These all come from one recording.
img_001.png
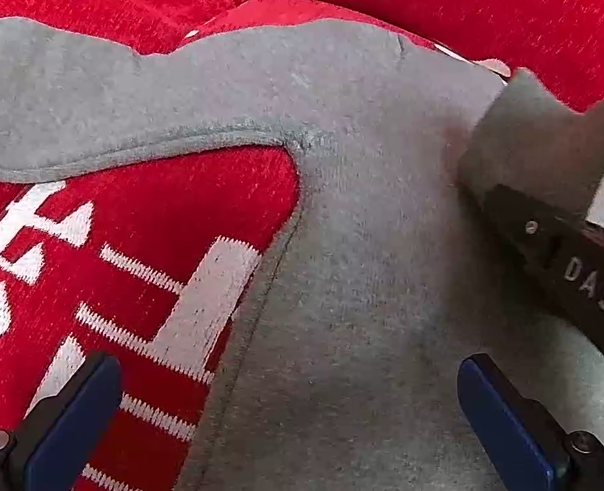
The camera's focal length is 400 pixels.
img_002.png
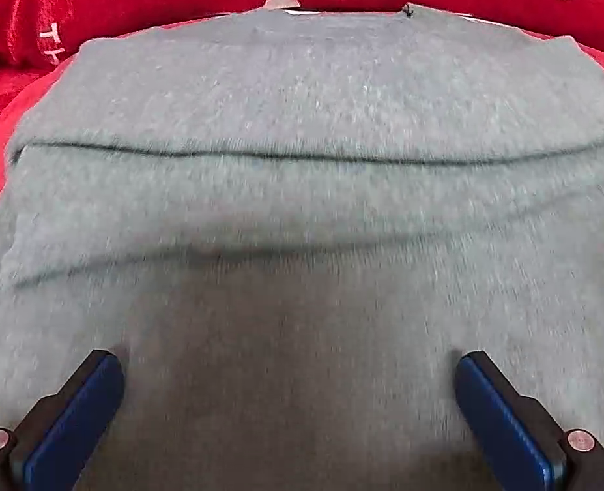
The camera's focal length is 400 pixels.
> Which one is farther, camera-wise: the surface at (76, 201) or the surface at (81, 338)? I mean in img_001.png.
the surface at (76, 201)
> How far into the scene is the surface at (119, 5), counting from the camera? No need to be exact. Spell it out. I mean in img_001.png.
twenty-four centimetres
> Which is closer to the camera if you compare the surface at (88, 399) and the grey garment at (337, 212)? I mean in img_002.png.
the surface at (88, 399)
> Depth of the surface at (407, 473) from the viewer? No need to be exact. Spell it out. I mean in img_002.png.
nine centimetres
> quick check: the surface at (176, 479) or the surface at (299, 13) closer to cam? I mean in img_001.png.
the surface at (176, 479)
